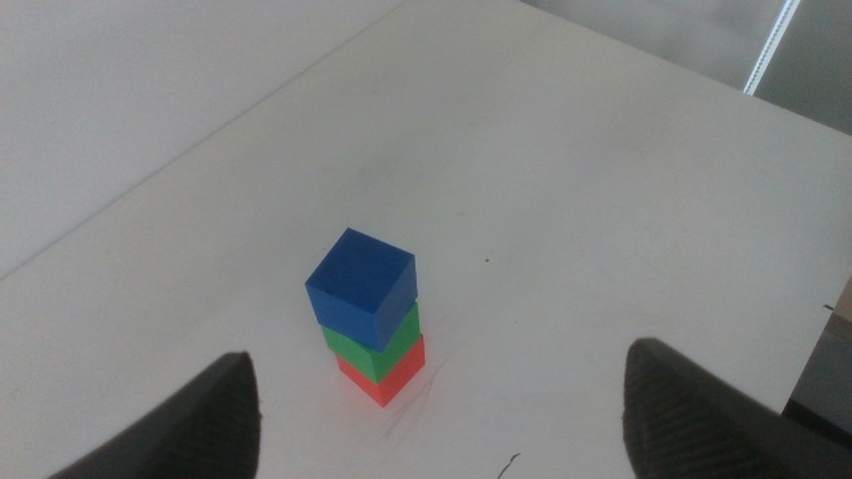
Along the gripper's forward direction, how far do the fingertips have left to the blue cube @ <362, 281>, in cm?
24.3
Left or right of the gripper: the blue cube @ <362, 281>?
left
